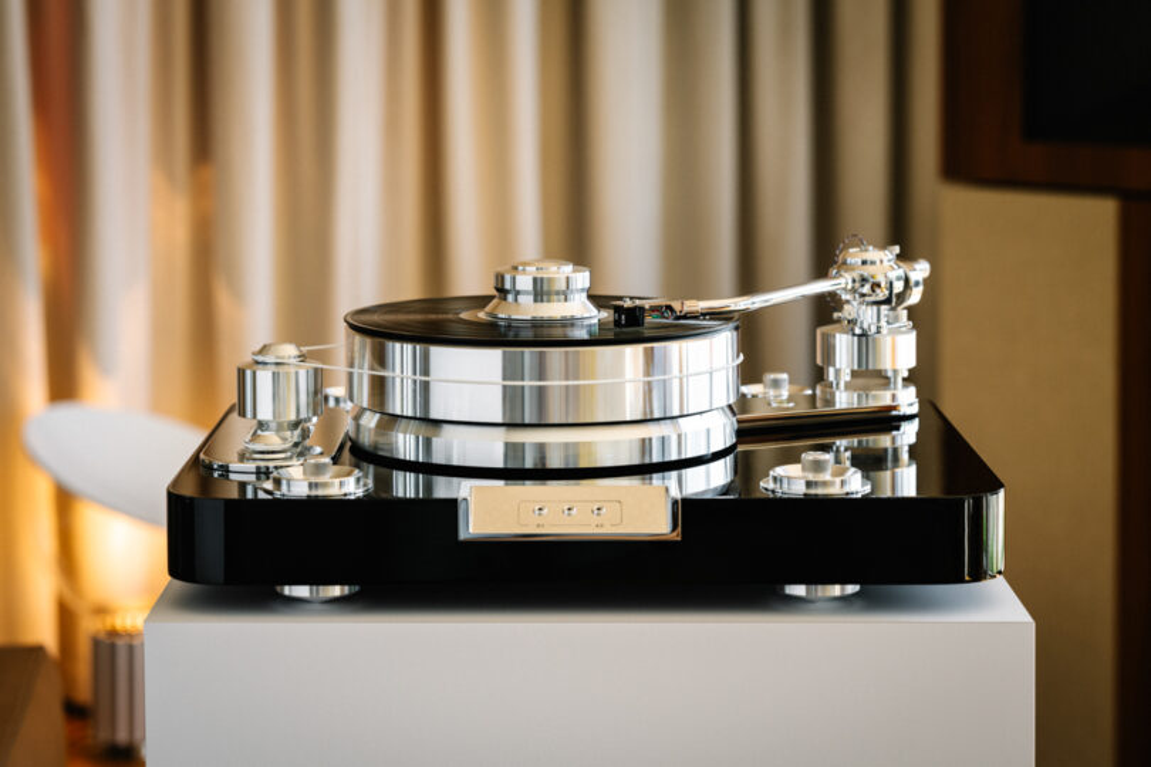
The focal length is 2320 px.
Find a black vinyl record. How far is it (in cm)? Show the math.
Pixel: (498, 333)
Endpoints: (344, 318), (731, 327)
Size in the image = √((731 - 344)² + (327 - 318)²) = 387 px
Real size ≈ 29.1 cm
Distance = focal length · real size / size in the image = 2320 · 29.1 / 387 = 174.4 cm
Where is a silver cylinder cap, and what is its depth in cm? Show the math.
Pixel: (542, 293)
Endpoints: (496, 294), (587, 291)
Size in the image = √((587 - 496)² + (294 - 291)²) = 91 px
Real size ≈ 7.0 cm
Distance = focal length · real size / size in the image = 2320 · 7.0 / 91 = 178.5 cm
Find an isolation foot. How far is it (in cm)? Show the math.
Pixel: (317, 591)
Endpoints: (276, 591), (358, 590)
Size in the image = √((358 - 276)² + (591 - 590)²) = 82 px
Real size ≈ 5.8 cm
Distance = focal length · real size / size in the image = 2320 · 5.8 / 82 = 164.1 cm
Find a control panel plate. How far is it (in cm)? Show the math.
Pixel: (567, 512)
Endpoints: (459, 509), (675, 514)
Size in the image = √((675 - 459)² + (514 - 509)²) = 216 px
Real size ≈ 14.9 cm
Distance = focal length · real size / size in the image = 2320 · 14.9 / 216 = 160.0 cm
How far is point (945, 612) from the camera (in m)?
1.616
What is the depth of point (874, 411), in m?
1.886
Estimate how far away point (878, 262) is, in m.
1.872
